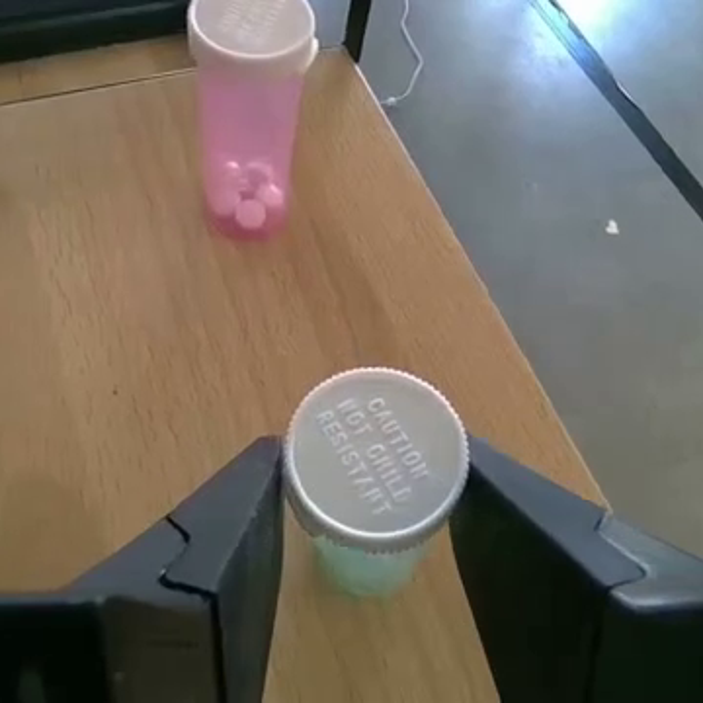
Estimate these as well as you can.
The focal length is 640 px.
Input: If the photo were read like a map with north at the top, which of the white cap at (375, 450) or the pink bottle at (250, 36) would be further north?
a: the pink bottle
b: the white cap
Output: a
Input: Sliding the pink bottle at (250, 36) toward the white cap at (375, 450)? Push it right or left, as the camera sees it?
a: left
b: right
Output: b
